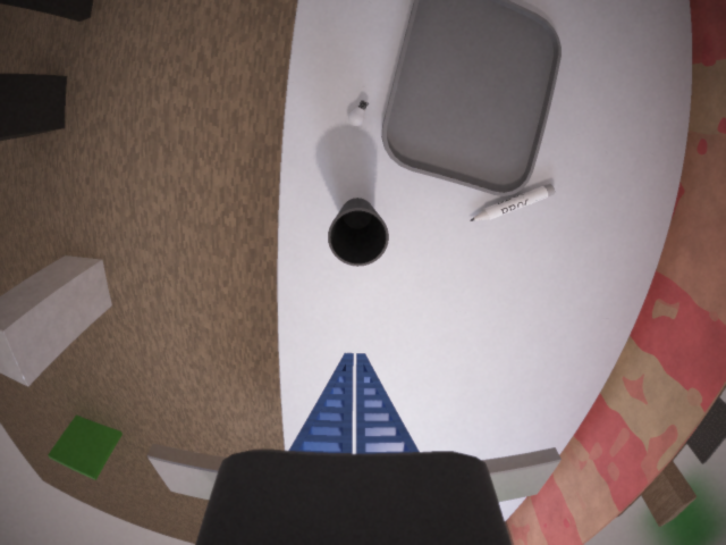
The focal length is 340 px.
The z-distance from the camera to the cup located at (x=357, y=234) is 44 cm.
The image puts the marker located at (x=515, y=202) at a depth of 44 cm.
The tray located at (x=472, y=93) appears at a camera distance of 39 cm.
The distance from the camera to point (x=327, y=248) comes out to 48 cm.
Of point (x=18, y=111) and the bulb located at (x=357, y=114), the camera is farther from point (x=18, y=111).
